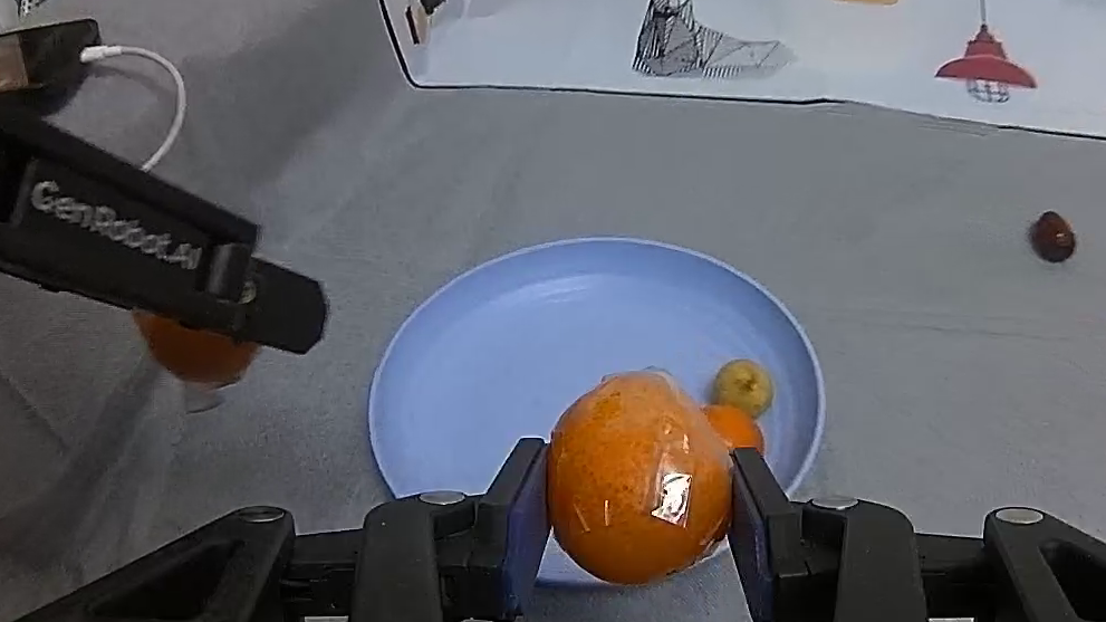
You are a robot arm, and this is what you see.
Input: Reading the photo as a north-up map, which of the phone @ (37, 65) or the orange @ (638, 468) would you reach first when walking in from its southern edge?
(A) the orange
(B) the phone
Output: A
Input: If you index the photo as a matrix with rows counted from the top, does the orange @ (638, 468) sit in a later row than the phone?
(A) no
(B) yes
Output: B
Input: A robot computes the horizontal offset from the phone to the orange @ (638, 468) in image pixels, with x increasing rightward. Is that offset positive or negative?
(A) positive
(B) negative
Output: A
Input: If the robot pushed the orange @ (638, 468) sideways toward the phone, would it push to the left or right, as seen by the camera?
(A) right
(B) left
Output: B
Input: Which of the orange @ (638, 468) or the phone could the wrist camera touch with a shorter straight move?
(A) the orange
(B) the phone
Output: A
